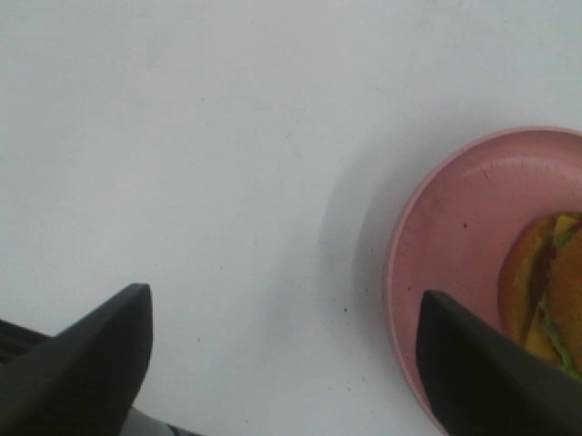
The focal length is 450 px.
How far left/right must the TCP travel to sit in line with the pink plate located at <445, 236>?
=> 0.098 meters right
What distance separates the pink plate located at <445, 236> from the camera?
=> 0.281 meters
